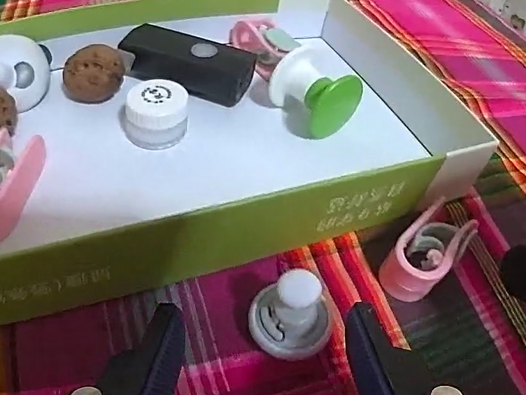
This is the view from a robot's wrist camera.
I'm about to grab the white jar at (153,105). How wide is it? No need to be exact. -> I'd estimate 0.03 meters.
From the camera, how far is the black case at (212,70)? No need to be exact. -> That's 0.19 meters.
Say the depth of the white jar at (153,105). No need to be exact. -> Depth: 0.17 meters.
